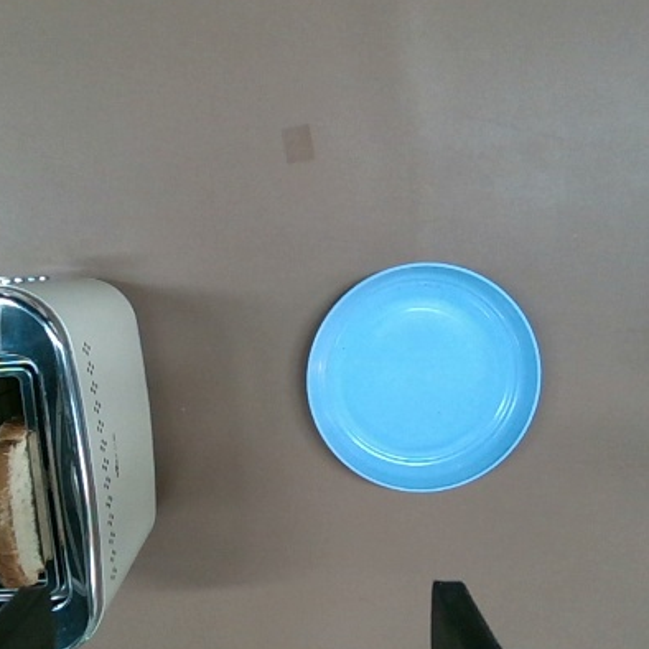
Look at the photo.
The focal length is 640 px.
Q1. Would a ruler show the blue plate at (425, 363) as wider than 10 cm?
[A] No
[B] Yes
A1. [B]

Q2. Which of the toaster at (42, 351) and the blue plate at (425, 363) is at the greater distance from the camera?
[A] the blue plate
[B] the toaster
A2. [A]

